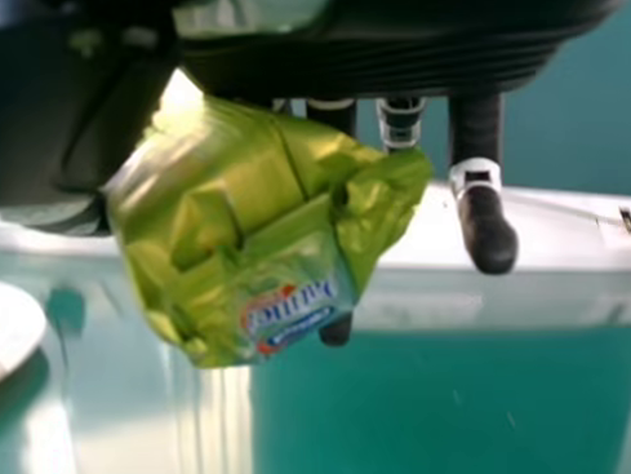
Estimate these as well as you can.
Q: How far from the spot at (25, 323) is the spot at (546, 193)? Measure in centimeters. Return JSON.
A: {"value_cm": 62.1}
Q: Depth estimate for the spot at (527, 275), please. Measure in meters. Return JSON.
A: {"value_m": 0.540}
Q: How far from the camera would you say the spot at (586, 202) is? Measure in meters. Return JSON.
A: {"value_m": 0.607}
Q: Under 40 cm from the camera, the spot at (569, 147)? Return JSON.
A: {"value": false}
